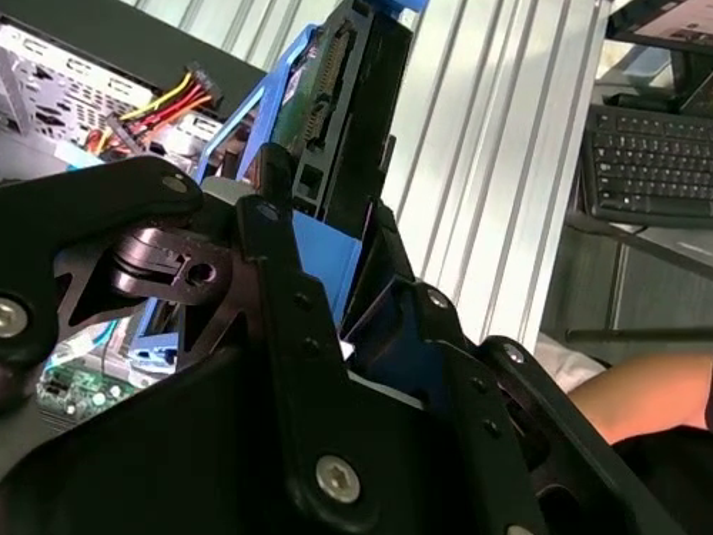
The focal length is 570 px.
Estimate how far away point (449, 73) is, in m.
0.57
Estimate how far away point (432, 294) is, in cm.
12.8
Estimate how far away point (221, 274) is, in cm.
11.6
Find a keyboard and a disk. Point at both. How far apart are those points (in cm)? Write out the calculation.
Keyboard: at (666, 163), depth ≈ 73.2 cm
Disk: at (351, 77), depth ≈ 17.1 cm
Difference across the image ≈ 48.8 cm
Depth difference = 73.2 − 17.1 = 56.1 cm
Distance = √(difference across the image² + depth difference²) = √(48.8² + 56.1²) = 74.4 cm
